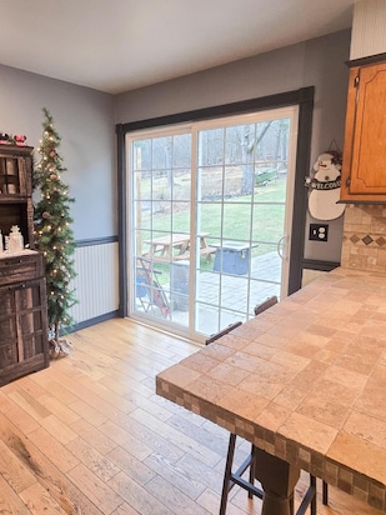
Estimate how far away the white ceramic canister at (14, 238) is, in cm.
276.4
